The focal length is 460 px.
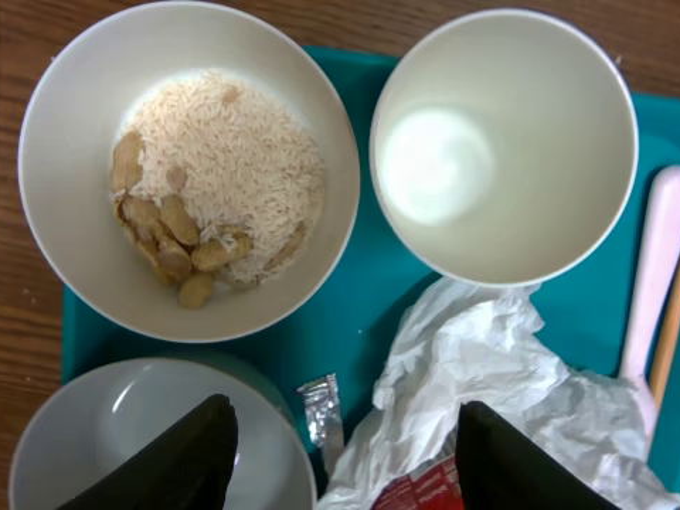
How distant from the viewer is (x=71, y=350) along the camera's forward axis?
0.666ft

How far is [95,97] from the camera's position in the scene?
0.578ft

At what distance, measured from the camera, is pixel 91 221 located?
18.5 cm

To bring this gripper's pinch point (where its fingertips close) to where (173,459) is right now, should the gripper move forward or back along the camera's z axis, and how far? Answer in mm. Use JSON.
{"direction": "back", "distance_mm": 29}

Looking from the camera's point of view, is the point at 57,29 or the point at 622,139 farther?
the point at 57,29

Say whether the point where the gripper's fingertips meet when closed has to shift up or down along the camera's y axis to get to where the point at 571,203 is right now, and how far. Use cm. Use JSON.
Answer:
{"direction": "up", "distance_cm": 5.1}

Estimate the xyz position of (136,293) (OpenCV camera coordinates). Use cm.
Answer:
(-8.0, 1.5, 18.2)

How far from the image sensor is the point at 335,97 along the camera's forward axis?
15.8cm

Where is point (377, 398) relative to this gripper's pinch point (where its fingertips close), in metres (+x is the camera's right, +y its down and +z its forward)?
(0.015, 0.026, 0.097)

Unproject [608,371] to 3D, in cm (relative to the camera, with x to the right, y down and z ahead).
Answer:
(13.6, 5.9, 22.9)

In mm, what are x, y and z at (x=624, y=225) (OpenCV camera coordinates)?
(136, -14, 216)

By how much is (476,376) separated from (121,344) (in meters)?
0.162

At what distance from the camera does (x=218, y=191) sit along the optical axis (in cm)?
19.3

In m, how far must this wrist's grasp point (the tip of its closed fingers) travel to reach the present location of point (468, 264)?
0.075

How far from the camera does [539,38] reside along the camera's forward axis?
135 millimetres

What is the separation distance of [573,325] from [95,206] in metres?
0.224

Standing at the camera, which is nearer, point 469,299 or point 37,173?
point 37,173

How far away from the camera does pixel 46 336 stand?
221 mm

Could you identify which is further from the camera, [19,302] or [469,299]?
[19,302]

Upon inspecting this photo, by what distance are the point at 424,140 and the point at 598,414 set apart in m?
0.139

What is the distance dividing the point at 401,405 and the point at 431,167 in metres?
0.104

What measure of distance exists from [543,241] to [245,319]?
11.0 centimetres

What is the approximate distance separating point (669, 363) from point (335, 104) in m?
0.207

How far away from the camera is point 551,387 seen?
186 millimetres

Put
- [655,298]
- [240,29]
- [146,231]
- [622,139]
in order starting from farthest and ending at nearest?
[655,298]
[146,231]
[240,29]
[622,139]

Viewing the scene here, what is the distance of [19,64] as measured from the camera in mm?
203

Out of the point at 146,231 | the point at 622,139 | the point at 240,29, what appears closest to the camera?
the point at 622,139
